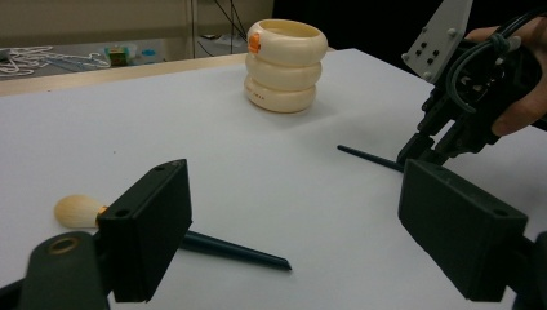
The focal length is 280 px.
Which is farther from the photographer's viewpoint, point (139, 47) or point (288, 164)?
point (139, 47)

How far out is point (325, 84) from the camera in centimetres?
47.3

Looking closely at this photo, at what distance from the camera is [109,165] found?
0.262 meters

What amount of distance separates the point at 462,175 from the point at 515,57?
147 millimetres

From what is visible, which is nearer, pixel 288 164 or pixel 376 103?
pixel 288 164

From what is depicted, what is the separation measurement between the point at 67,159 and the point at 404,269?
310 millimetres

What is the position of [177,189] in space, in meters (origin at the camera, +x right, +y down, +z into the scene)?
(-0.029, 0.011, 0.087)

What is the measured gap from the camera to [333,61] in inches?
22.58

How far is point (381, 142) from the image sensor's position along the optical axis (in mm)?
353

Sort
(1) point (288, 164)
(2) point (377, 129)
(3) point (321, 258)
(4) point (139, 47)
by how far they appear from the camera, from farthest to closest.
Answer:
(4) point (139, 47) > (2) point (377, 129) > (1) point (288, 164) > (3) point (321, 258)

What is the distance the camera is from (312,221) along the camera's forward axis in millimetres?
241

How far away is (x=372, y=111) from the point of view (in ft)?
1.364

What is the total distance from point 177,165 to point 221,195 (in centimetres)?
16.5

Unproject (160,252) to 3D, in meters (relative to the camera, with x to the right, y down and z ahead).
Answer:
(-0.031, 0.027, 0.077)

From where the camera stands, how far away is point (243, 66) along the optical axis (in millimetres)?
497

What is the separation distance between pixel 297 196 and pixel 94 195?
0.574 ft

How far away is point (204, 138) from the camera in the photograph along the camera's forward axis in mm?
313

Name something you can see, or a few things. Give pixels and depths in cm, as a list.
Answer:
- pale tuft (76,211): 20.4 cm
